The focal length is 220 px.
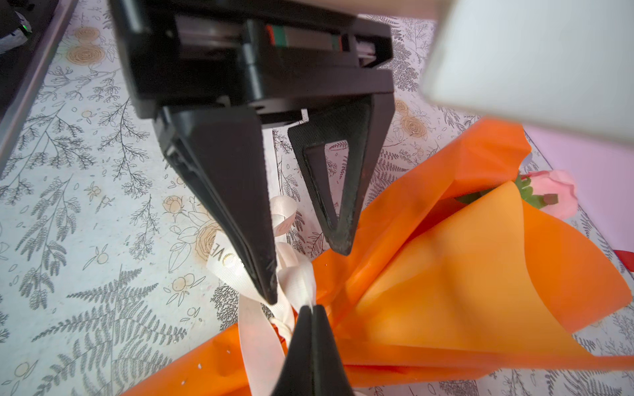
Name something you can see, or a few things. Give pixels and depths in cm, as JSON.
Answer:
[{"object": "pink rose", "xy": [559, 191], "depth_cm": 23.1}, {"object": "cream ribbon", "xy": [260, 343], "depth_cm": 13.9}, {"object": "orange wrap", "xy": [446, 274], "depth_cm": 16.4}]

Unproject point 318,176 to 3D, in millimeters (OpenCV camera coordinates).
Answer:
(1, -12, 135)

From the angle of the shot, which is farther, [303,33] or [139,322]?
[139,322]

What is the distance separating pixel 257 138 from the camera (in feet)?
0.208

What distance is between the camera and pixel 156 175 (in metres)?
0.227

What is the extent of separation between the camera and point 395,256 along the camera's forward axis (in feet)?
0.556

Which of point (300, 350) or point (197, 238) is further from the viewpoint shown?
point (197, 238)

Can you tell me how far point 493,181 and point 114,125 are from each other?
38.2 centimetres

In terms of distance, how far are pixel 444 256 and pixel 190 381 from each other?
0.175 m

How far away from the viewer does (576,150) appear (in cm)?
38.3

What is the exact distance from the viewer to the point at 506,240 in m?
0.164

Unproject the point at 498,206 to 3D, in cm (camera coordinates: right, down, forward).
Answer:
(14.1, 0.6, 17.7)

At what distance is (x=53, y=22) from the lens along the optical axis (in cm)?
27.9

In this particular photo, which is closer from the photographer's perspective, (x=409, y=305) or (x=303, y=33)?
(x=303, y=33)

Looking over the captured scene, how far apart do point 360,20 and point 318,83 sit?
0.036 meters

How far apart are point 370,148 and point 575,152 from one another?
19.74 inches

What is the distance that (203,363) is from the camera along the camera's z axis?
0.411 feet

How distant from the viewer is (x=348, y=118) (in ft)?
0.337
